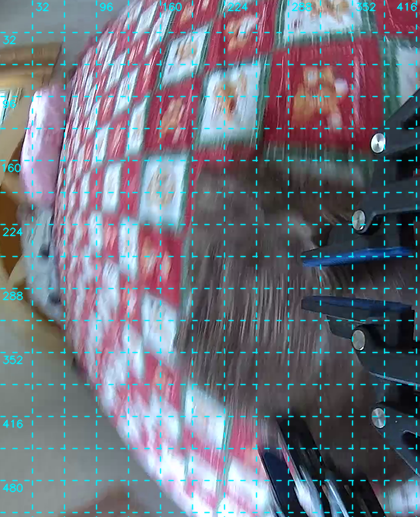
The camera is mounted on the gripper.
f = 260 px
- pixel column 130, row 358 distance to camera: 477 mm
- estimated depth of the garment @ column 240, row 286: 177 mm
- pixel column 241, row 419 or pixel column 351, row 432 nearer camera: pixel column 351, row 432
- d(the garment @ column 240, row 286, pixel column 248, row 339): 39 mm
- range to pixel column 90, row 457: 1192 mm
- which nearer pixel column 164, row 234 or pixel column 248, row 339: pixel column 248, row 339
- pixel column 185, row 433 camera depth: 364 mm
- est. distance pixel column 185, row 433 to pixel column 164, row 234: 332 mm
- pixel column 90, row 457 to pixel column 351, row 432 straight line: 1868 mm
